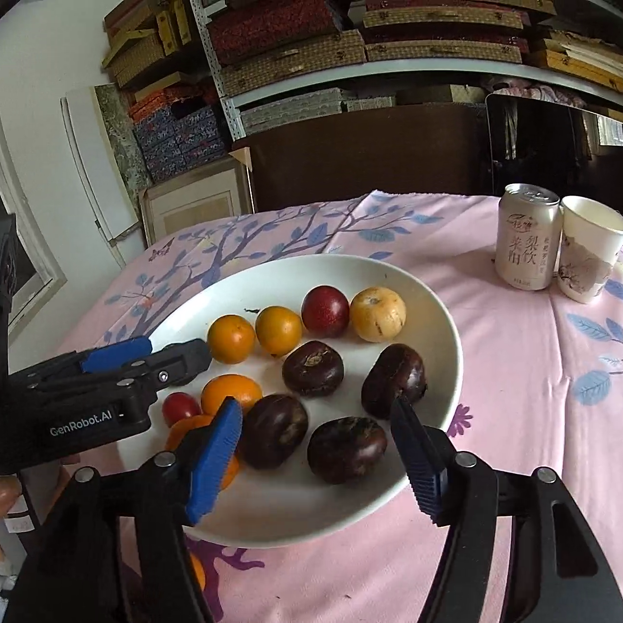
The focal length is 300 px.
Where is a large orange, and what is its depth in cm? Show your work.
Location: (231, 334)
Endpoints: (230, 314), (230, 363)
Span in the image = 363 − 314 = 49 px
Real span ≈ 3.7 cm
Distance from the camera = focal length × real span ÷ span in the image = 300 × 3.7 ÷ 49 = 22.7 cm
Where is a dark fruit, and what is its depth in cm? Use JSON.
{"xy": [345, 448], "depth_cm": 13.5}
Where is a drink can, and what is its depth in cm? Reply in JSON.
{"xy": [529, 211], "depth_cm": 18.2}
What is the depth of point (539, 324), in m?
0.194
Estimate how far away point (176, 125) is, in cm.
101.6
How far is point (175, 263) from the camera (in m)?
0.449
